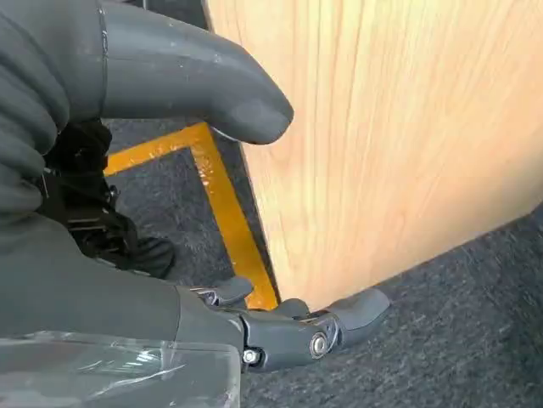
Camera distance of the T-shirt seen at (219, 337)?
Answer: not in frame
Point to the table.
Answer: (442, 127)
